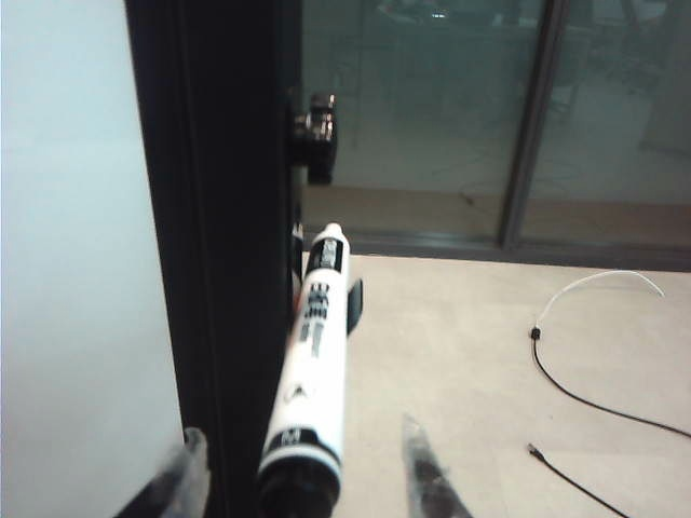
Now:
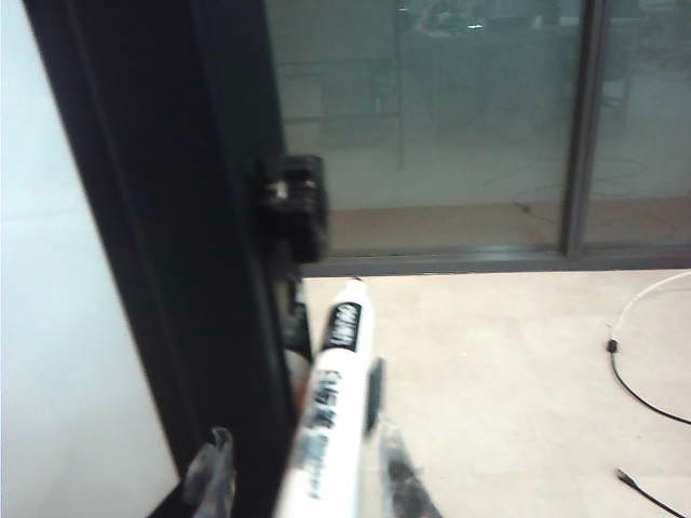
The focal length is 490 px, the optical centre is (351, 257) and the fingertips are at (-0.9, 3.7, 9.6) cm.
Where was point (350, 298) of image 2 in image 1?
[332, 236]
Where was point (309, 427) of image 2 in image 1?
[306, 317]
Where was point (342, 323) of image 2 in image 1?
[328, 251]
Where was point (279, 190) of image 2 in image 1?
[307, 121]
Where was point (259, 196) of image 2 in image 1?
[290, 127]
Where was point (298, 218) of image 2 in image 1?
[320, 146]
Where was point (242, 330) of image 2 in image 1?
[265, 233]
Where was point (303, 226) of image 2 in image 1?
[324, 152]
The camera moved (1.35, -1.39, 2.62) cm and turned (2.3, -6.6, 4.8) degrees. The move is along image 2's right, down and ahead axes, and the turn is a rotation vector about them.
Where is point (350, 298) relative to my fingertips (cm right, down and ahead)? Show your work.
In image 1: (332, 236)
Lens distortion: small
Corrected for the turn = (332, 236) rotated by (-2.3, 6.6, -4.8) degrees = (388, 255)
Disparity in y = 255 - 298 = -43 px
Pixels from centre = 255 - 257 = -2 px
Depth = (focal length * move down - pixels from centre * move ahead) / disparity = (490 * (-1.39) - (-2) * 2.62) / (-43) = (-681.1 - (-5.24)) / (-43) = -675.86 / (-43) = 15.7 cm
Right of the camera = (x - centre x) * depth / focal length = (350 - 351) * 15.7 / 490 = 0.0 cm
Down from the camera = (y - centre y) * depth / focal length = (298 - 257) * 15.7 / 490 = 1.3 cm
Offset = (right, down, depth) - fingertips = (0.0, 1.3, 15.7) - (-0.9, 3.7, 9.6) = (0.9, -2.4, 6.1) cm
Would closing now pinch that exact spot? no
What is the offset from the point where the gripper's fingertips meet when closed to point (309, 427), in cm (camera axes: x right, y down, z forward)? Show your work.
In image 1: (306, 317)
Lens distortion: small
Corrected for the turn = (306, 317) rotated by (-2.3, 6.6, -4.8) degrees = (368, 338)
Disparity in y = 338 - 427 = -89 px
Pixels from centre = 338 - 257 = 81 px
Depth = (focal length * move down - pixels from centre * move ahead) / disparity = (490 * (-1.39) - 81 * 2.62) / (-89) = (-681.1 - 212.22) / (-89) = -893.32 / (-89) = 10.0 cm
Right of the camera = (x - centre x) * depth / focal length = (309 - 351) * 10.0 / 490 = -0.9 cm
Down from the camera = (y - centre y) * depth / focal length = (427 - 257) * 10.0 / 490 = 3.5 cm
Offset = (right, down, depth) - fingertips = (-0.9, 3.5, 10.0) - (-0.9, 3.7, 9.6) = (0.0, -0.2, 0.4) cm
Would closing now pinch that exact spot? maybe
